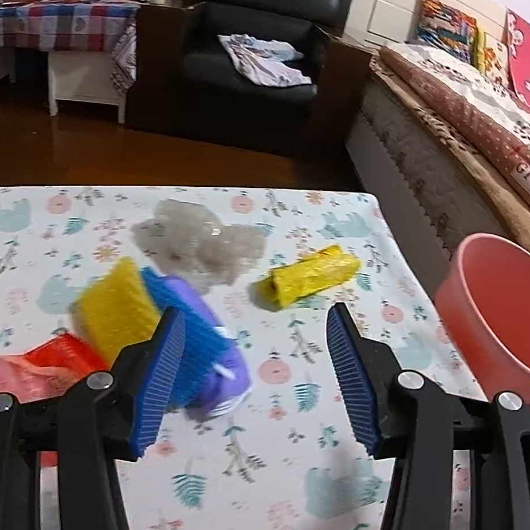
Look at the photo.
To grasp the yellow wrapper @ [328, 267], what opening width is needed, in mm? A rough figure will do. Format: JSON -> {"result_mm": 31}
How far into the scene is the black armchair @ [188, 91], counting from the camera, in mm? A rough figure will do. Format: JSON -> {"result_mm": 1282}
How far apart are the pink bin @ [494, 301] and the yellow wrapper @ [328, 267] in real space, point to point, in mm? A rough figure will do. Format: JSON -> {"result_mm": 308}
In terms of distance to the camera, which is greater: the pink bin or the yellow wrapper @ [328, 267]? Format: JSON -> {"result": "pink bin"}
